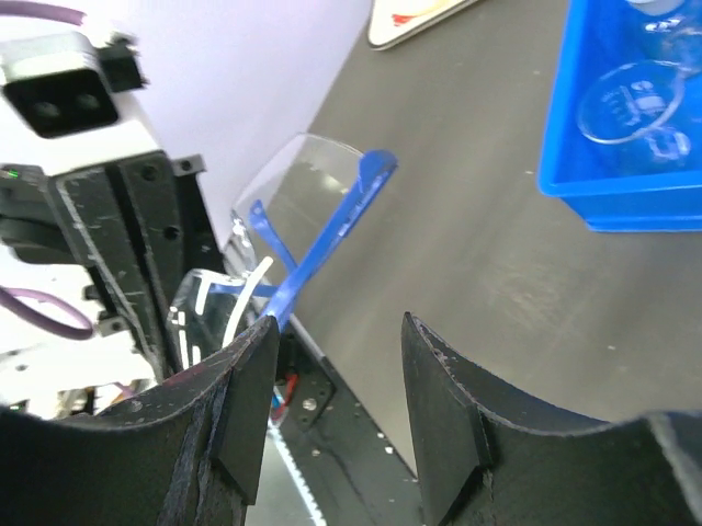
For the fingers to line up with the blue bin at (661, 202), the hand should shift 196mm right.
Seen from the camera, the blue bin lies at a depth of 262mm.
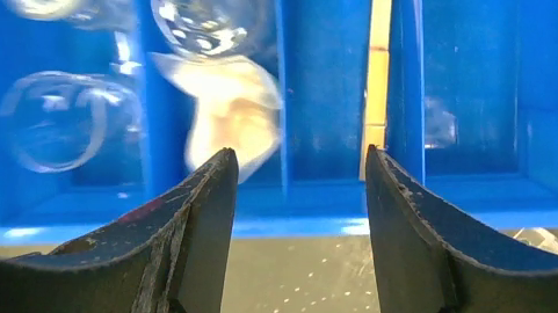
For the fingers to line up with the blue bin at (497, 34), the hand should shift 134mm right.
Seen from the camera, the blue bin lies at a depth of 319mm.
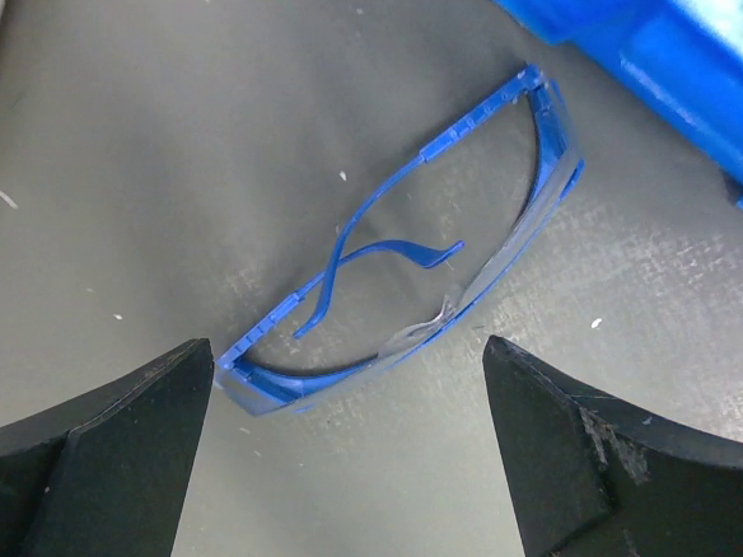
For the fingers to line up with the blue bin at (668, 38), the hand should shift 61mm right.
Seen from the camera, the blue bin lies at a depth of 93mm.
